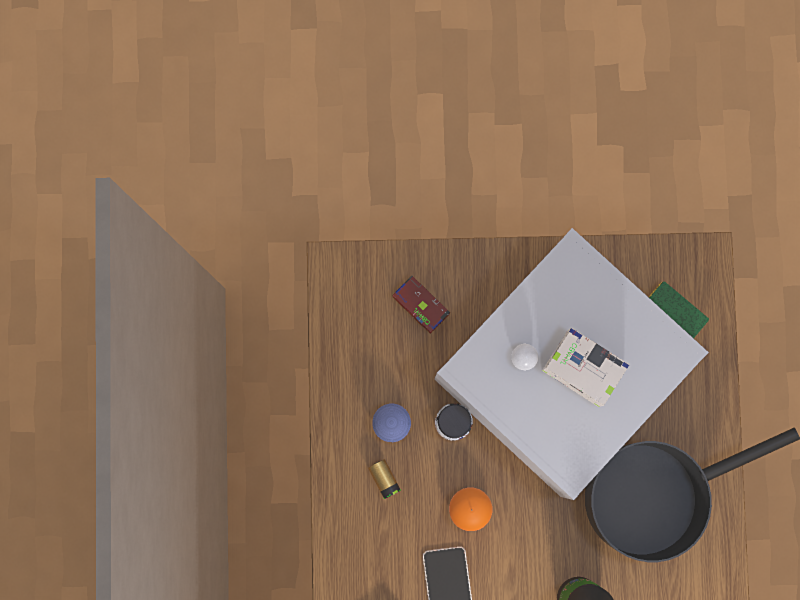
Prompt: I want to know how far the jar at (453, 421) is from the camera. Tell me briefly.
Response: Its depth is about 2.49 m.

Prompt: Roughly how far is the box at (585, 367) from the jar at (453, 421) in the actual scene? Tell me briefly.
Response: Estimated: 0.27 m.

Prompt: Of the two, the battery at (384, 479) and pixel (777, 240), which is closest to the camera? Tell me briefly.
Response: The battery at (384, 479) is closest.

